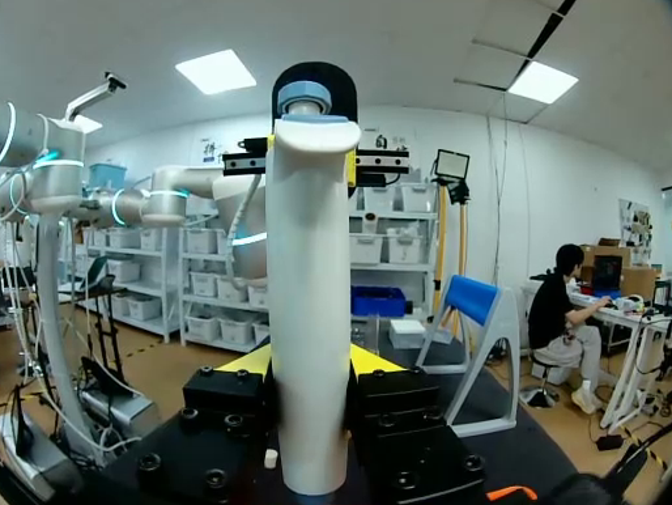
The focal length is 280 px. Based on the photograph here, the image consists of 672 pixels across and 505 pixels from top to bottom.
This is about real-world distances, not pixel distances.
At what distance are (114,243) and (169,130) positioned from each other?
1700 millimetres

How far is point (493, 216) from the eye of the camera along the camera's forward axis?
2581 millimetres

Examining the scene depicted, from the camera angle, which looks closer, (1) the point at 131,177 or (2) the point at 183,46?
(2) the point at 183,46

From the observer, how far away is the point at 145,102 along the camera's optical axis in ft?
7.374

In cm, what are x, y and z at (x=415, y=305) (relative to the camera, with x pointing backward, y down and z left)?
(-259.7, 51.7, -77.9)

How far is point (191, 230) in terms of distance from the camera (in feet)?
7.778

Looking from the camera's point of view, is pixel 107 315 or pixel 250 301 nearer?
pixel 250 301

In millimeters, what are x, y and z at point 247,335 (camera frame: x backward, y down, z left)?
(-2378, 773, 804)

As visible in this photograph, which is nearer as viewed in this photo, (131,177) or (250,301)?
(250,301)

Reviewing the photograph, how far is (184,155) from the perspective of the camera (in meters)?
2.957

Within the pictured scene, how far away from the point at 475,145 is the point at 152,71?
337.6cm

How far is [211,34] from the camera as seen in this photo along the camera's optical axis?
4.706 feet

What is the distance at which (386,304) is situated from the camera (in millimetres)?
2118

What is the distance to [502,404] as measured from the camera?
1.473 feet

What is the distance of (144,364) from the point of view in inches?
71.78

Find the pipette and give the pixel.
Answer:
[314,308]

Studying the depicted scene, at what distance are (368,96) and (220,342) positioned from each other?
285.2 cm

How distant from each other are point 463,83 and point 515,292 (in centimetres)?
221.6
